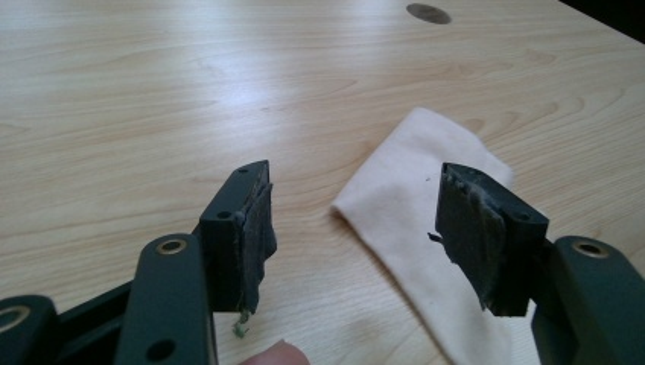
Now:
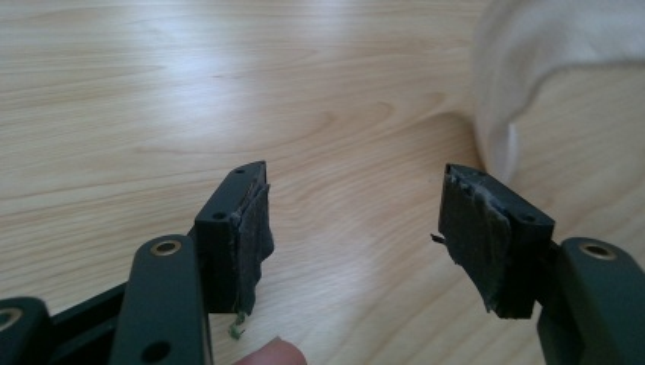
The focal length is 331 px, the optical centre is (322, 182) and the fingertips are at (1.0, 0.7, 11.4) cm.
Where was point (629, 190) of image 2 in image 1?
out of view
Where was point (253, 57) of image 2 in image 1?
[297, 88]
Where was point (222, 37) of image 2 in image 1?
[270, 70]
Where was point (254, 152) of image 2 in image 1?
[296, 182]
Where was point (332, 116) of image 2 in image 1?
[370, 145]
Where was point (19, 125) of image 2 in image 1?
[99, 158]
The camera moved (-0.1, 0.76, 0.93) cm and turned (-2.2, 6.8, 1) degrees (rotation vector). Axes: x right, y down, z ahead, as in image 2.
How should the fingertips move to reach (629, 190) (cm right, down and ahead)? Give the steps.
Match in image 1: out of view, so can't triangulate
Depth ≈ 20.6 cm
Right of the camera ≈ 19.3 cm
Down from the camera ≈ 0.5 cm
From the fingertips = (right, down, depth) − fingertips = (19.3, 0.5, 20.6) − (1.0, 0.7, 11.4) = (18.3, -0.2, 9.2) cm
Between the fingers? no
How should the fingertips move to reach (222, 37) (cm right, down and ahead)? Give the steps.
Match in image 1: (270, 70)
Lens distortion: small
Corrected for the turn = (270, 70) rotated by (2.2, -6.8, -1) degrees = (226, 54)
Parallax in y = 54 − 37 = 17 px
Pixels from centre = 54 − 182 = -128 px
Depth = (focal length × move down − pixels from centre × move ahead) / parallax = (331 × 0.76 − (-128) × 0.93) / 17 = (251.56 − (-119.04)) / 17 = 370.6 / 17 = 21.8 cm
Right of the camera ≈ -6.6 cm
Down from the camera ≈ -9.7 cm
From the fingertips = (right, down, depth) − fingertips = (-6.6, -9.7, 21.8) − (1.0, 0.7, 11.4) = (-7.6, -10.4, 10.4) cm
Between the fingers? no
